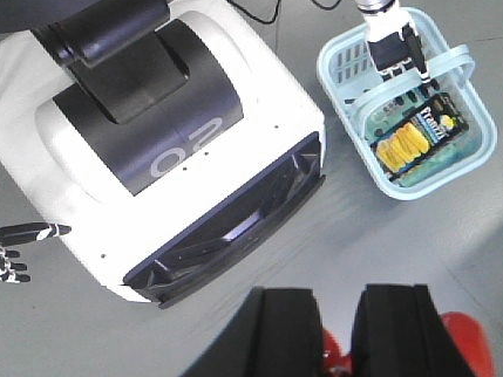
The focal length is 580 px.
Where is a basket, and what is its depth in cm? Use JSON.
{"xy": [475, 134], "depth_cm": 105.4}
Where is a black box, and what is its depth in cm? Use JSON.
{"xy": [416, 139], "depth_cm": 102.8}
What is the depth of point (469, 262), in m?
1.168
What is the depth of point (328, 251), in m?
1.160
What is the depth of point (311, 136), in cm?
95.4
